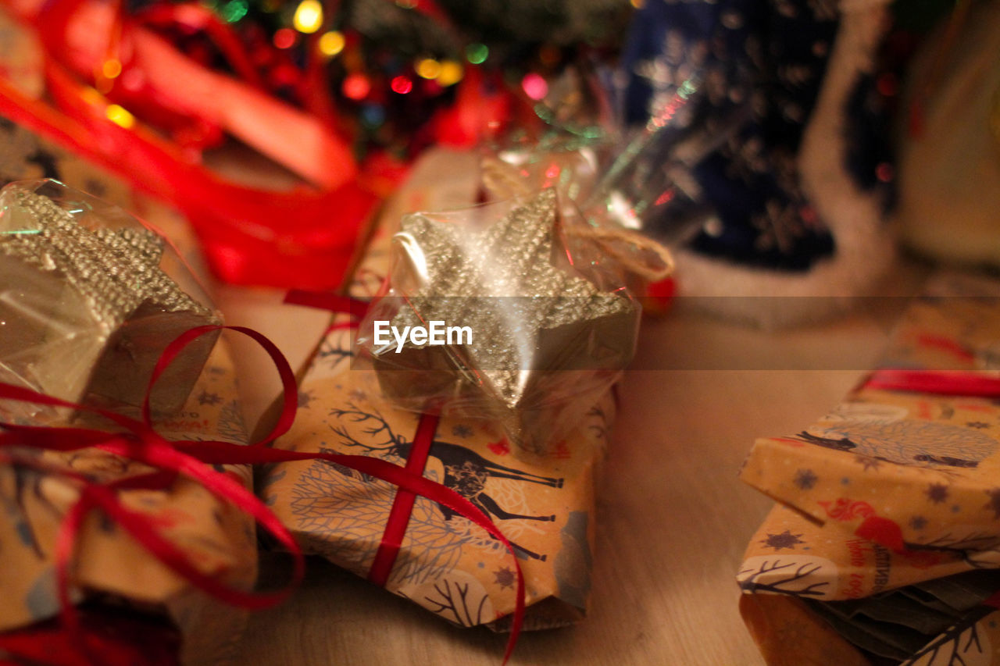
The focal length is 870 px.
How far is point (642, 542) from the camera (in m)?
0.337
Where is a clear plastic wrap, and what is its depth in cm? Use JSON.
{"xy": [501, 319], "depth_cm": 29.3}
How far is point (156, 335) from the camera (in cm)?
27.4
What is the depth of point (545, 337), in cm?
29.0
